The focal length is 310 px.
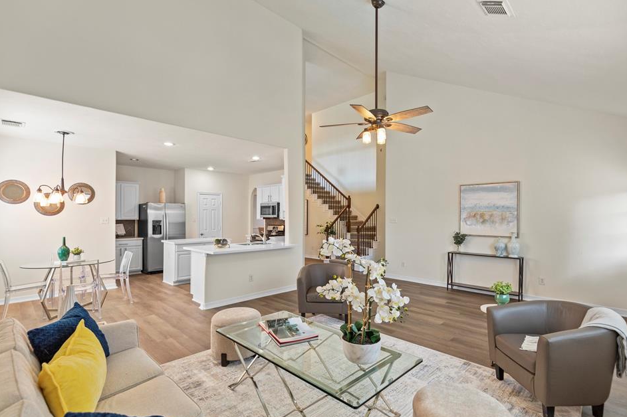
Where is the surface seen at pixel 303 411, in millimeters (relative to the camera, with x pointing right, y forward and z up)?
(-74, 2337, -1534)

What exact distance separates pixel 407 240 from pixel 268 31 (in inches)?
198

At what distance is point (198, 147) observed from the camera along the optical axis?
18.8ft

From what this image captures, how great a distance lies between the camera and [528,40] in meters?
3.43

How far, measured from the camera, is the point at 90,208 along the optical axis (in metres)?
6.12

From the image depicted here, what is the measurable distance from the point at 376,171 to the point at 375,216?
4.70 ft

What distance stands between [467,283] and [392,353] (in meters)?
4.70

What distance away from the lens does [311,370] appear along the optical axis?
79.7 inches

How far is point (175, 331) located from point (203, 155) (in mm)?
3632

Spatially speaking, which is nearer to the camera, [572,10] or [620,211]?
[572,10]

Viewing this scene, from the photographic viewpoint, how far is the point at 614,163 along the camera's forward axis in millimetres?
4656

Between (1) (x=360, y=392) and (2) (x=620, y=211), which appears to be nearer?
(1) (x=360, y=392)

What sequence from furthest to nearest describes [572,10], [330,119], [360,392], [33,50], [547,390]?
1. [330,119]
2. [33,50]
3. [572,10]
4. [547,390]
5. [360,392]

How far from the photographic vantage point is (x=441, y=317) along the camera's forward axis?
15.1 ft

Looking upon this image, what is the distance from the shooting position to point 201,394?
2600 millimetres

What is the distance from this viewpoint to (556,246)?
515 cm

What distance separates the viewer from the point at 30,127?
4.65 m

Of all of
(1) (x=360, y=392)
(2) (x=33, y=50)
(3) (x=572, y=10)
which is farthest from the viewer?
(2) (x=33, y=50)

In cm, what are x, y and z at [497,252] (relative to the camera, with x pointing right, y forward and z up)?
(336, 566, -81)

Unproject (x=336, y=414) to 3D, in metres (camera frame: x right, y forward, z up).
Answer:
(0.18, 2.33, -1.55)

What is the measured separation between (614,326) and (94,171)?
7.65 meters

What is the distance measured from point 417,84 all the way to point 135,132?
560 centimetres

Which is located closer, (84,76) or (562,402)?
(562,402)
